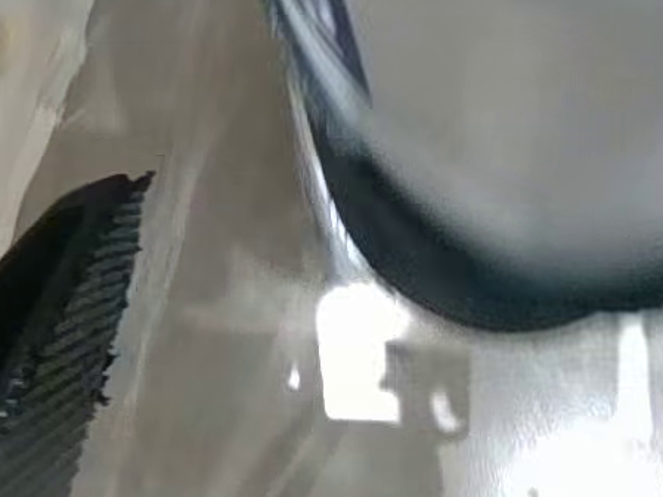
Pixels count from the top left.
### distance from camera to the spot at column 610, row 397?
about 25.9 cm

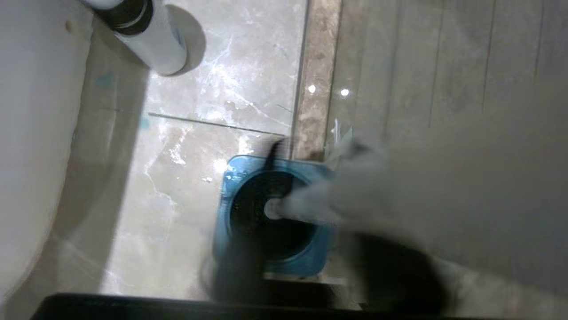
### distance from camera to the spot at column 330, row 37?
about 39.8 cm

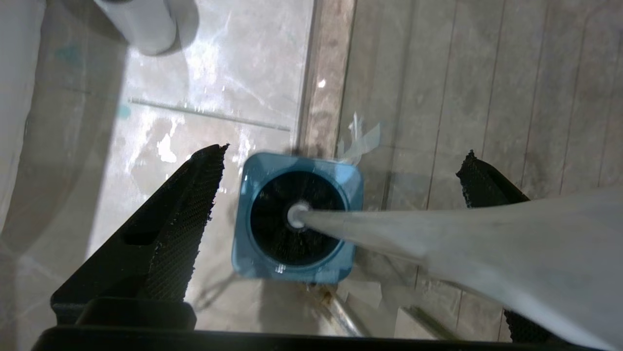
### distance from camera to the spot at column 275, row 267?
about 25.2 cm

